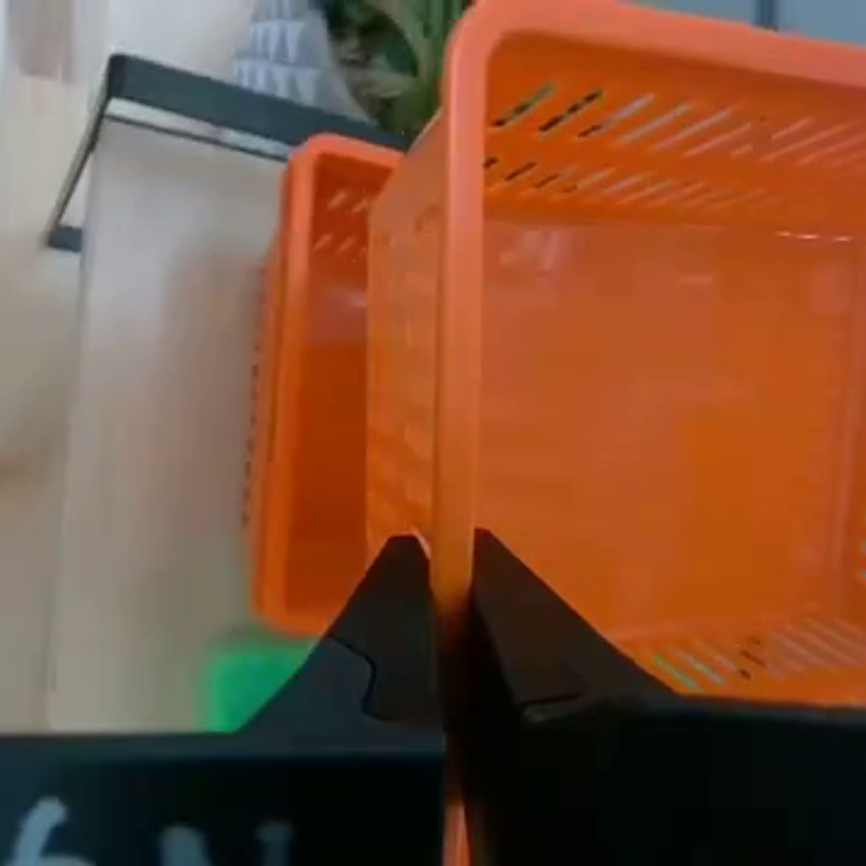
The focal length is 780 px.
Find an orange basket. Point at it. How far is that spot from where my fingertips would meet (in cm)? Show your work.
Where the fingertips would meet: at (404, 569), depth ≈ 10.9 cm
Orange basket: at (316, 362), depth ≈ 19.7 cm
Forward = object depth - fingertip depth = 19.7 - 10.9 = 8.8 cm
Right of the fingertips ≈ -1.4 cm
Down from the fingertips ≈ -3.7 cm
Distance = sqrt(forward^2 + right^2 + down^2) = sqrt(8.8^2 + (-1.4)^2 + (-3.7)^2) = 9.6 cm
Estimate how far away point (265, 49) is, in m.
0.314
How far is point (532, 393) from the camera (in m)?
0.164
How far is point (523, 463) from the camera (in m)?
0.166
